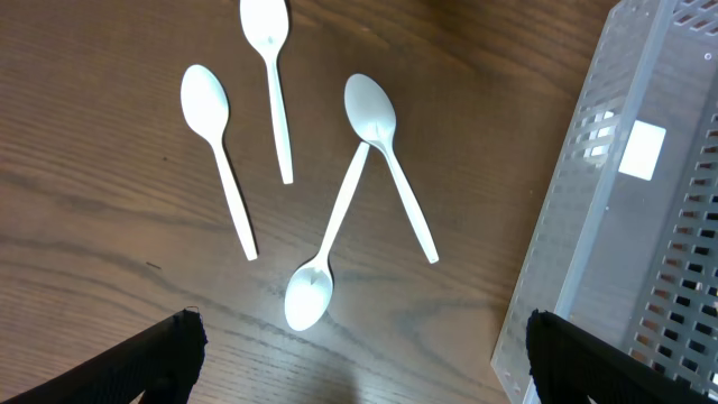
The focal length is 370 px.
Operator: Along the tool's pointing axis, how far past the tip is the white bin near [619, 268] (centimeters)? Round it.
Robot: 18
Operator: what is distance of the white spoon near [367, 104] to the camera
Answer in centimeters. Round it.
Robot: 30
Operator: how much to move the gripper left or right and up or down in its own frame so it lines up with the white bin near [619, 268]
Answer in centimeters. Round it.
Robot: 22 to the right / 11 down
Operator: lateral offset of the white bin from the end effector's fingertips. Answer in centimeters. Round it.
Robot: 22 to the right
